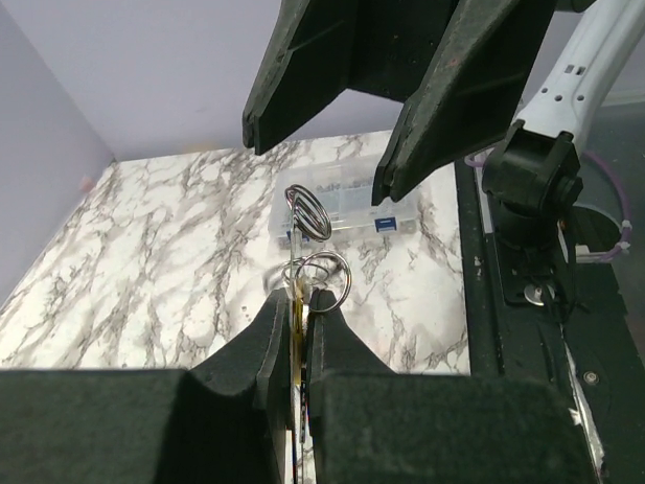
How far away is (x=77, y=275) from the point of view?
0.657 metres

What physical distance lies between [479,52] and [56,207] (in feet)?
2.796

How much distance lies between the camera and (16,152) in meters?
0.700

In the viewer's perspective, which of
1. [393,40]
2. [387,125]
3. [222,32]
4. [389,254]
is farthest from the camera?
[387,125]

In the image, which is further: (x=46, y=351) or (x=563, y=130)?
(x=46, y=351)

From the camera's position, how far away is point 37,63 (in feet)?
2.436

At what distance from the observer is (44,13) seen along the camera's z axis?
2.276 feet

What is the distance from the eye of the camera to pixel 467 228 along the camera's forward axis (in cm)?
53.8

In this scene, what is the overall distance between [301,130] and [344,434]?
2.546 feet

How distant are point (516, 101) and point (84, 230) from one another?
77.4 centimetres

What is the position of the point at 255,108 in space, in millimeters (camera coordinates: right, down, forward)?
(-21, -42, 129)

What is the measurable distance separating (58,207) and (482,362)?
78.0 centimetres

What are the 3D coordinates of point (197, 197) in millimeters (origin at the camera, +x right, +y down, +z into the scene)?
(-222, -79, 726)

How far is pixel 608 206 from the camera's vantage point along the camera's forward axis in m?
0.505

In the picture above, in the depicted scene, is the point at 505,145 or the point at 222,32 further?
the point at 222,32

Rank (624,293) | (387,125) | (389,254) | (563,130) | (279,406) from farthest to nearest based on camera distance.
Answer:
(387,125) → (389,254) → (624,293) → (563,130) → (279,406)

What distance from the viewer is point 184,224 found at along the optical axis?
2.231 ft

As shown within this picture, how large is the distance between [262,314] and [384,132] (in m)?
0.657

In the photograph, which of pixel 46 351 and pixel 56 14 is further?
pixel 56 14

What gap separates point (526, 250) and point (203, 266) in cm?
43.3

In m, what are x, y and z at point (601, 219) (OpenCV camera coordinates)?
(0.341, -0.028, 0.496)

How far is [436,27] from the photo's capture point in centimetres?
16.1

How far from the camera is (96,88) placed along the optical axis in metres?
0.788
